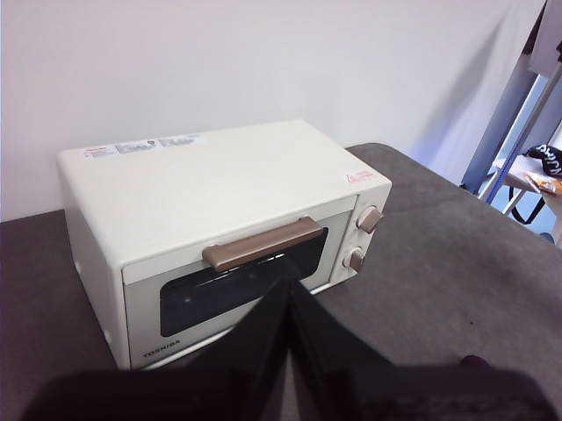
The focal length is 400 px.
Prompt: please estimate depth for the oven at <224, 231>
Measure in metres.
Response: 0.390m

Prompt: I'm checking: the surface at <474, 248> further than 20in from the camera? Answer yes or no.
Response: yes

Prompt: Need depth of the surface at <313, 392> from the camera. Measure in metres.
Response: 0.084m

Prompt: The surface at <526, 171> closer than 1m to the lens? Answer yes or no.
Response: no

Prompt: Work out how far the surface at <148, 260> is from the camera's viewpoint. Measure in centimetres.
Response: 35.3cm

